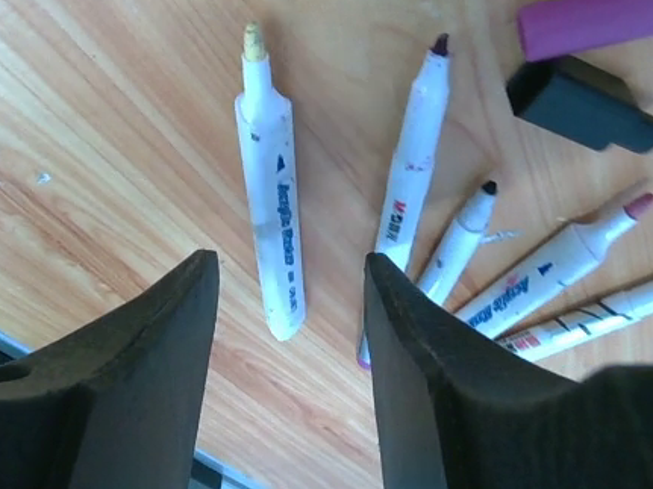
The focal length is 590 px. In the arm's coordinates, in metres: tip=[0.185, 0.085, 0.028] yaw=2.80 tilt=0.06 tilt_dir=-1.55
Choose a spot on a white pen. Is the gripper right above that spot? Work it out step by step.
White pen: at (620, 309)
Where the gripper would land: (292, 234)
Error right in the image: about 0.100 m
Error up in the image: about -0.033 m
Image right, in the arm's axes = (cos(yaw), sin(yaw)) = (cos(2.80), sin(2.80)) = (-0.942, 0.335)
Image up, in the arm's axes = (-sin(yaw), cos(yaw)) = (-0.335, -0.942)
Move = error right * image right + error up * image up = 0.100 * (-0.942, 0.335) + (-0.033) * (-0.335, -0.942) = (-0.083, 0.065) m
New position = tip + move = (0.185, 0.085) + (-0.083, 0.065) = (0.102, 0.150) m
Length of the move = sqrt((-0.083)^2 + 0.065^2) = 0.105 m
Lined up (within 0.02 m)? 0.105 >= 0.02, so no
